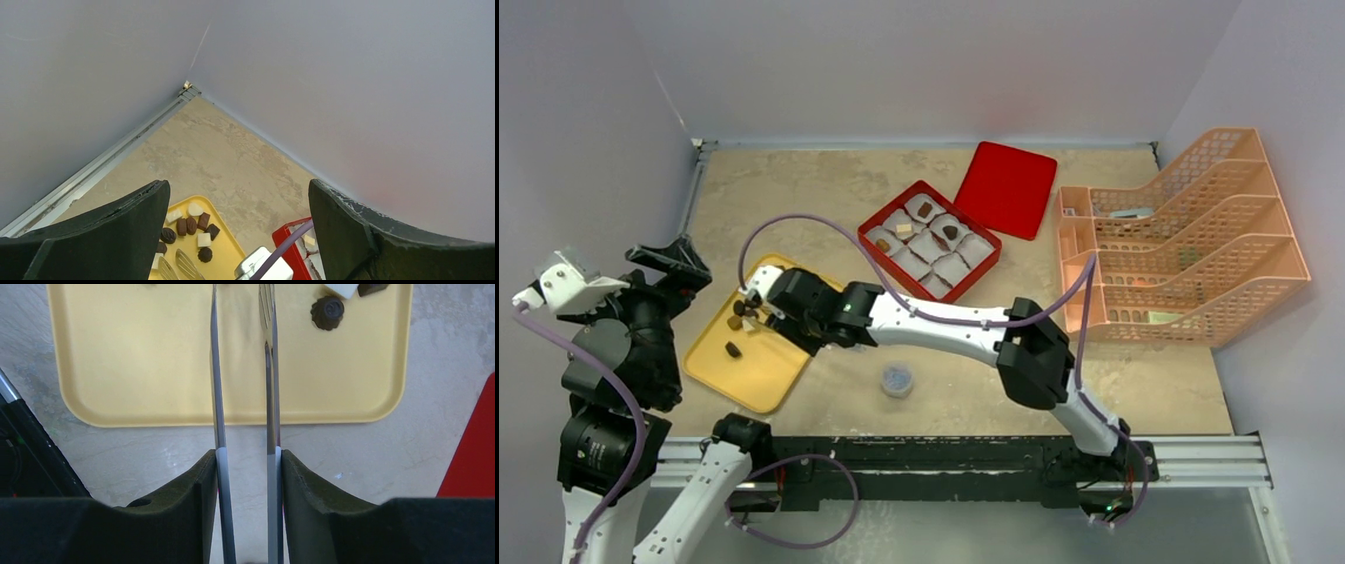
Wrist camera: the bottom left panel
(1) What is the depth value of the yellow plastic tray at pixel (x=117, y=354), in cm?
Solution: 22.3 cm
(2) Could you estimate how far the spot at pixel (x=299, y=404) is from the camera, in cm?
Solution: 24.2 cm
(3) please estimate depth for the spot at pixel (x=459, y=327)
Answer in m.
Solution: 0.243 m
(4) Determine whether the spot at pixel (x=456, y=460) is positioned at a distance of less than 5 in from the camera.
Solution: no
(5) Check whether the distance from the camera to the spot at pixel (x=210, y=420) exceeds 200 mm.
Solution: yes
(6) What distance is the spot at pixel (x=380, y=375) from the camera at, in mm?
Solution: 242 mm
